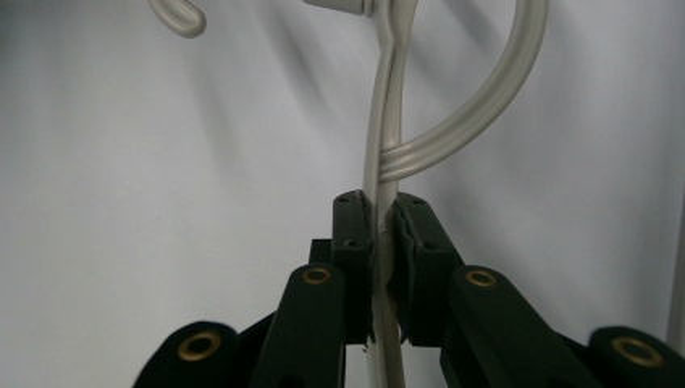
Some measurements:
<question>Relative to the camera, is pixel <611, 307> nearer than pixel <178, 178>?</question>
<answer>yes</answer>
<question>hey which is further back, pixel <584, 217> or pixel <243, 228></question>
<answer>pixel <243, 228></answer>
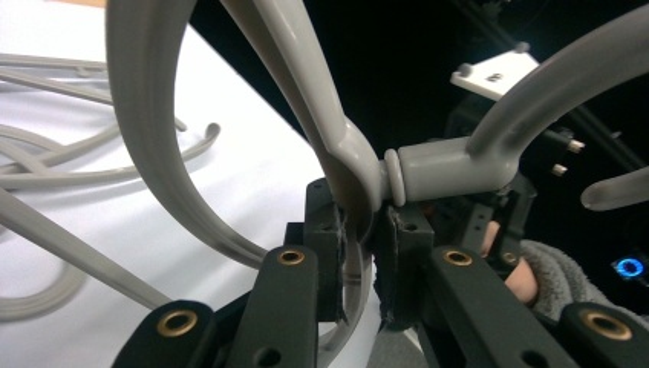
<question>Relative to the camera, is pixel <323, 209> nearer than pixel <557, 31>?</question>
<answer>yes</answer>
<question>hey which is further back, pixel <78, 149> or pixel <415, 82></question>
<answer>pixel <415, 82></answer>
